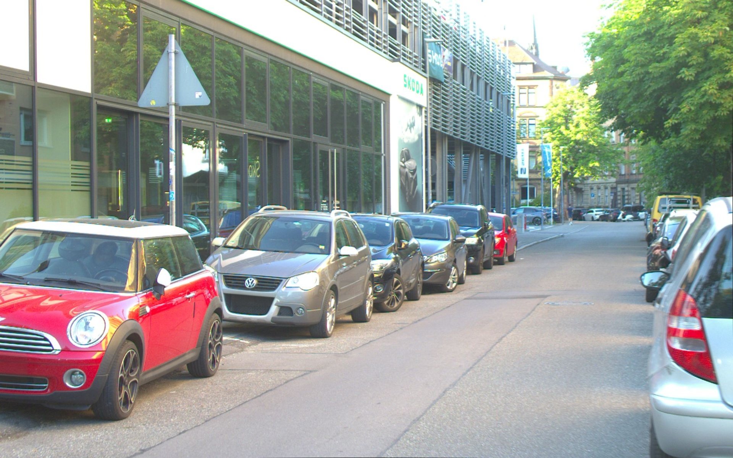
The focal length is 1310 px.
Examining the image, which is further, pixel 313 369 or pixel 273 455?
pixel 313 369

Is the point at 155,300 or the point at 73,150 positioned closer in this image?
the point at 155,300

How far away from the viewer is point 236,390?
1144 cm

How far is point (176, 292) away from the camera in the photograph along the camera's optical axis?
35.5 ft

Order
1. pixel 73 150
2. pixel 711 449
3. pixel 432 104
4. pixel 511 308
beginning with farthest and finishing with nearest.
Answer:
pixel 73 150, pixel 432 104, pixel 511 308, pixel 711 449

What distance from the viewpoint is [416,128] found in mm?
40849

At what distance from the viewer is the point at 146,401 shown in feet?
35.5

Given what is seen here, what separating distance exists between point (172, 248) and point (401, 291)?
9.13 m

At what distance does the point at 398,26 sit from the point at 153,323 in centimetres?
3711

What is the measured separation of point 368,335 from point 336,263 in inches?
41.0

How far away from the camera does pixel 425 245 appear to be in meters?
22.3

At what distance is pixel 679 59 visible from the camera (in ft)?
136

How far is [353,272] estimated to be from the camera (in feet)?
53.6

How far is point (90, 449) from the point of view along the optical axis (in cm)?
879

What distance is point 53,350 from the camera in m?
9.27

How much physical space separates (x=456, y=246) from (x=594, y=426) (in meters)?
16.0

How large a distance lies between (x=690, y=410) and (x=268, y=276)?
30.9ft

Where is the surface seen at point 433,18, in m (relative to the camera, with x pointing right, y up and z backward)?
(2.35, 6.95, -44.38)

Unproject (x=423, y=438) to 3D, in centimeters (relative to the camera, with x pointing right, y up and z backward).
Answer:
(40, -142, -876)

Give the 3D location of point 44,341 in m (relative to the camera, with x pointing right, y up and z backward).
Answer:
(-2.30, -0.84, -9.41)

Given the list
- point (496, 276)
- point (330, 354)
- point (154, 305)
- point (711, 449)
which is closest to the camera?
point (711, 449)

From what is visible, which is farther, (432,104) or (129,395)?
(432,104)

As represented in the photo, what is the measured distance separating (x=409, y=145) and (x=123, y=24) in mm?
12853
